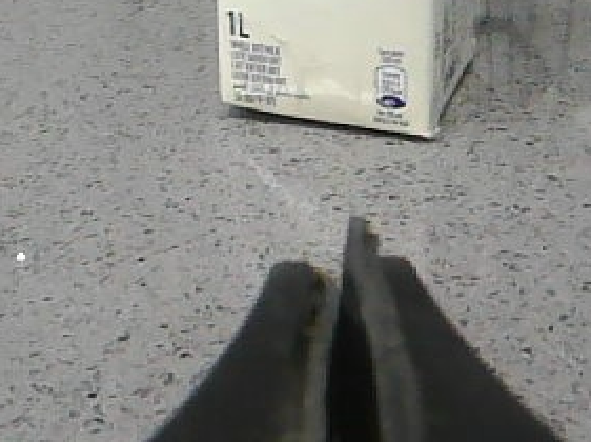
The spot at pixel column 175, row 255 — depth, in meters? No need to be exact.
0.29 meters
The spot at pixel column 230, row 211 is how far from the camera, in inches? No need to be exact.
12 inches
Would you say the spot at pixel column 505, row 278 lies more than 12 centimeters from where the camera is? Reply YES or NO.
YES
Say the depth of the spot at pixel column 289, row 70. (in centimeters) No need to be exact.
34 centimeters
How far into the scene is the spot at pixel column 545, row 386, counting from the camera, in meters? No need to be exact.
0.23 meters
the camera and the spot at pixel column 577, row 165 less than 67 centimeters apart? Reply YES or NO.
YES
